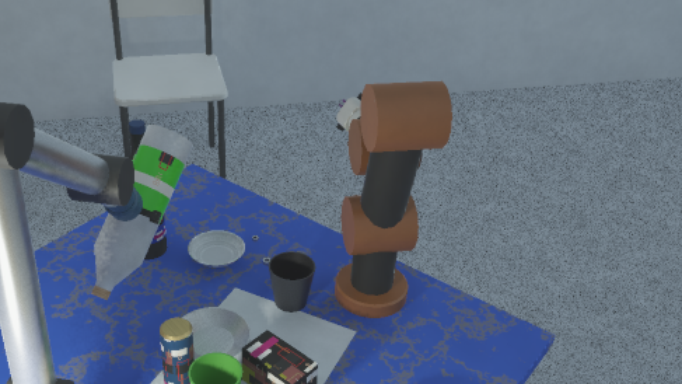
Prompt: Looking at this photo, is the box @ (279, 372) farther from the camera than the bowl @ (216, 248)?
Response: no

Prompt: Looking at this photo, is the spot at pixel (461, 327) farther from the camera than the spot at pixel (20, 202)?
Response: yes

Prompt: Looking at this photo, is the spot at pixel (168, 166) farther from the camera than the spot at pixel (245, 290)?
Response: no

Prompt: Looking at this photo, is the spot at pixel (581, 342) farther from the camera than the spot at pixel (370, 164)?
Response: yes

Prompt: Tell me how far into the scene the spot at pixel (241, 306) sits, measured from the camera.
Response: Roughly 1.46 m.

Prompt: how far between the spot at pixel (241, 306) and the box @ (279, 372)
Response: It comes to 0.27 m.

